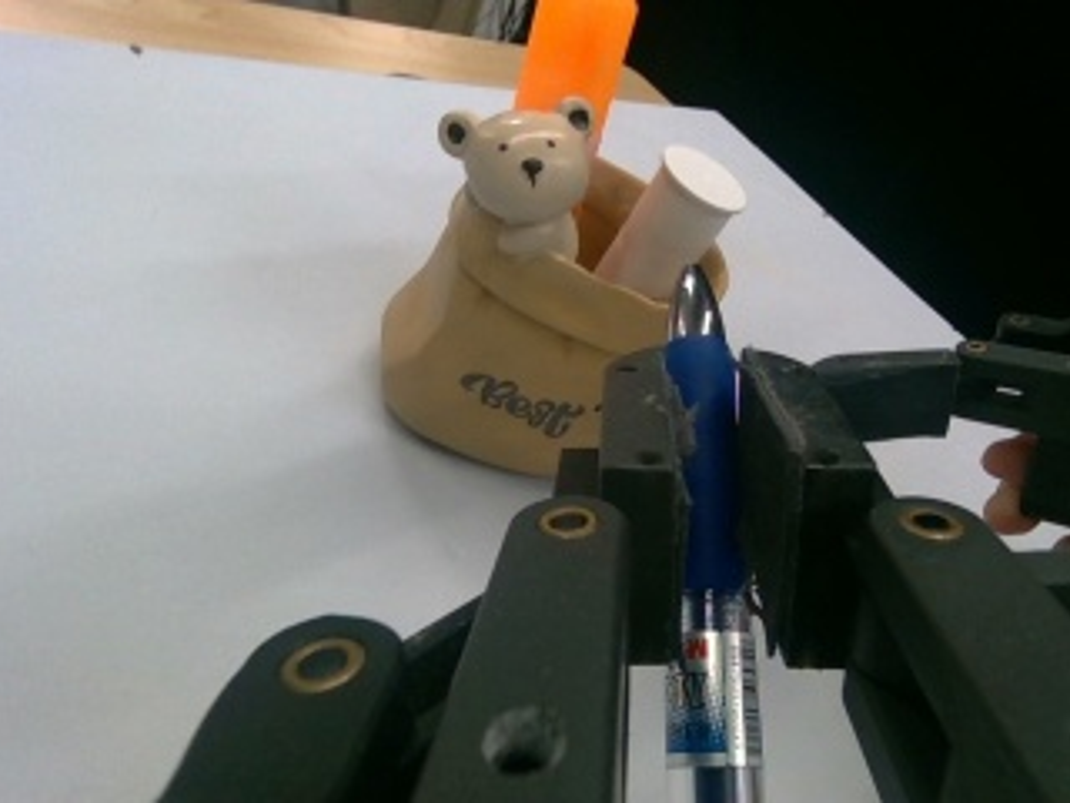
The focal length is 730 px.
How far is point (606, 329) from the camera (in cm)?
18.5
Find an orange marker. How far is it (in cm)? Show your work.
Location: (563, 55)
Edge pixels: (527, 55), (618, 78)
Apparent size = √((618 − 527)² + (78 − 55)²) = 94 px
True size ≈ 2.5 cm
Distance = focal length × true size / apparent size = 730 × 2.5 / 94 = 19.4 cm
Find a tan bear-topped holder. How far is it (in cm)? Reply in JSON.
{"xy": [506, 326], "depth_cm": 18.7}
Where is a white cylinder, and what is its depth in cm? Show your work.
Location: (690, 202)
Edge pixels: (636, 206), (708, 248)
Apparent size = √((708 − 636)² + (248 − 206)²) = 83 px
True size ≈ 2.3 cm
Distance = focal length × true size / apparent size = 730 × 2.3 / 83 = 20.2 cm
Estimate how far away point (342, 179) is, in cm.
29.0
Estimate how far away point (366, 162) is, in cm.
30.6
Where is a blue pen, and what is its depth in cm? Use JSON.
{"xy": [713, 721], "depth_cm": 7.8}
